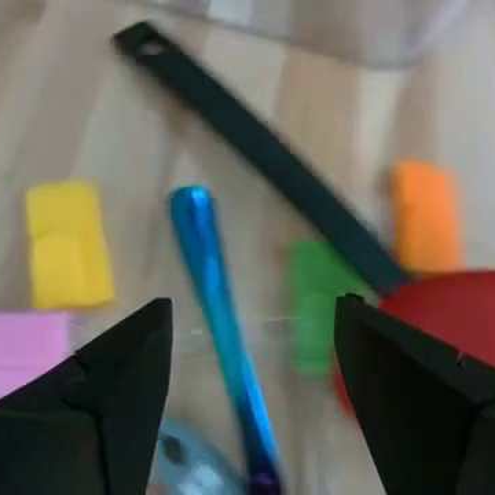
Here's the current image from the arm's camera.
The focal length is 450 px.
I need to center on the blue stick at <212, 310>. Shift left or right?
Left.
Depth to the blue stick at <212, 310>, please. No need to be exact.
19 cm.
